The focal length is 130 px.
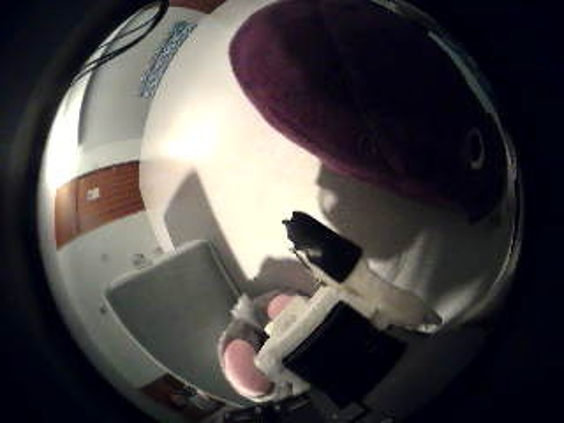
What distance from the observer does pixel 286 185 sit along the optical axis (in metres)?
0.102

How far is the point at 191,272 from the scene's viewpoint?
0.453 ft

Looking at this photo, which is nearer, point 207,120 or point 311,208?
point 311,208

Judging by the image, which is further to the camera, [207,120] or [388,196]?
[207,120]

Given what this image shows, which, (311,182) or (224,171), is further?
(224,171)

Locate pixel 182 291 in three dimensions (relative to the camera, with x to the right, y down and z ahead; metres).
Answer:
(-0.116, 0.099, 0.119)

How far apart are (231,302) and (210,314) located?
3.8 cm

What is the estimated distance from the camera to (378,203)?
75 millimetres

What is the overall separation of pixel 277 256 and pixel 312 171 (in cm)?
8.5

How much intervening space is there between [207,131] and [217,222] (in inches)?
4.34

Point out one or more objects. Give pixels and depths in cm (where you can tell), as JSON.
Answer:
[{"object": "grey container", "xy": [177, 312], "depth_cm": 10.1}, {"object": "small pink-eared toy", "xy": [251, 362]}, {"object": "plush purple eggplant toy", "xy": [371, 97]}]

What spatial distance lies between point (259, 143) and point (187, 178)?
0.444ft

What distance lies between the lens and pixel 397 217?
70mm

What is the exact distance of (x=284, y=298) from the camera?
0.373ft

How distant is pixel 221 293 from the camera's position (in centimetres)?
15.8

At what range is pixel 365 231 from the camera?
0.273 ft

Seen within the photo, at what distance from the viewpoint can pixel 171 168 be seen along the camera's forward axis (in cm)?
19.0

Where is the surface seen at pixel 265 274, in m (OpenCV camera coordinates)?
(-0.016, 0.075, 0.143)
